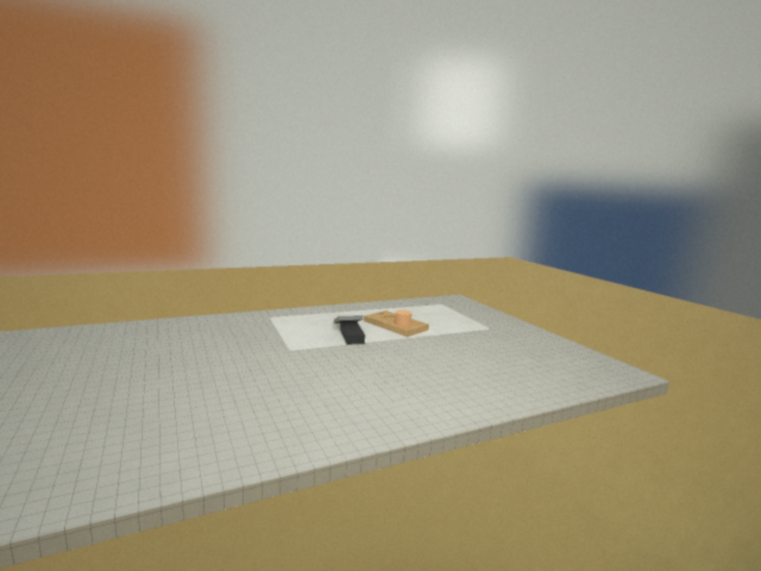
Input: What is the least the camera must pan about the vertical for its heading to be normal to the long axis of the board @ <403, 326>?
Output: Approximately 45 deg.
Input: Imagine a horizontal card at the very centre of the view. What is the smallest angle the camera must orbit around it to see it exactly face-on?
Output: Approximately 77 deg.
